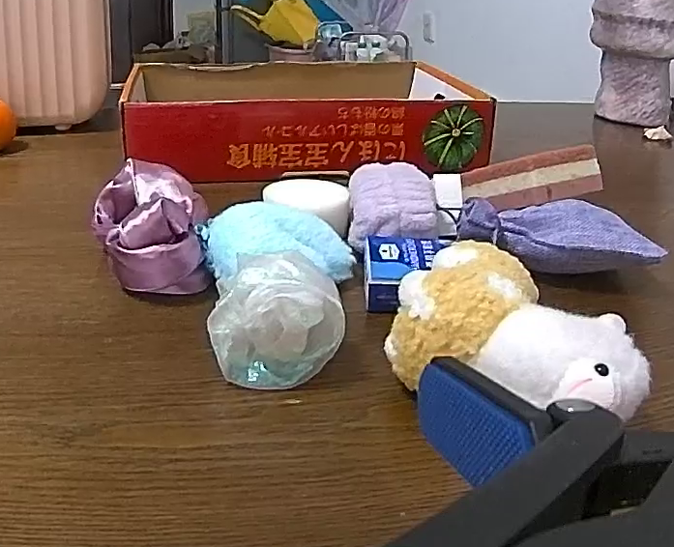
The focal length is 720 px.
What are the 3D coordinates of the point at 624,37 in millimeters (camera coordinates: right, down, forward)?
(379, -285, 842)

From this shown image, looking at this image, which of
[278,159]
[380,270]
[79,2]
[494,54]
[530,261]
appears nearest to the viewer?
[380,270]

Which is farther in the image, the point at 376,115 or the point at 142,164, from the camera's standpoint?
the point at 376,115

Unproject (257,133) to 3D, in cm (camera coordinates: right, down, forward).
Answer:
(-6.5, -11.5, 58.7)

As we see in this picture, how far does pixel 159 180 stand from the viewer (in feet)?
1.432

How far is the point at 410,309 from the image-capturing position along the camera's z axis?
1.023 ft

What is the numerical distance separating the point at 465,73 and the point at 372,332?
1.705 meters

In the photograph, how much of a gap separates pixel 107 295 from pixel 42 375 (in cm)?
9.2

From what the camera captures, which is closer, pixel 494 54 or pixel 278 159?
pixel 278 159

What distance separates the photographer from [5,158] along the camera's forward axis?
0.646 metres

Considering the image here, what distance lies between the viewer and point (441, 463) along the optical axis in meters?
0.290

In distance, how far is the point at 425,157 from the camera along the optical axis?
24.73 inches

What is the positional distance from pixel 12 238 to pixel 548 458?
18.13 inches

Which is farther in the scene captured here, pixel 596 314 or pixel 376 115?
pixel 376 115

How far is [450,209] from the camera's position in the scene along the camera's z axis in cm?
49.3

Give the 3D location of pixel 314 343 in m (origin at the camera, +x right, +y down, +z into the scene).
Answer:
(-0.010, 0.032, 0.327)

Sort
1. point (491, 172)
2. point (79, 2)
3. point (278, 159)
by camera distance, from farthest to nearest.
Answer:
point (79, 2), point (278, 159), point (491, 172)

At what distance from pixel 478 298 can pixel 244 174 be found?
0.340 m

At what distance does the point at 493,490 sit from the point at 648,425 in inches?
10.64

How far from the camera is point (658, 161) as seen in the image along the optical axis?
0.736 m

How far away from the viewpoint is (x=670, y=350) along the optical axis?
37.5 cm

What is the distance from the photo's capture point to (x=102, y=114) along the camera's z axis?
0.820 m

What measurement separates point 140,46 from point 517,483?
5.135 m
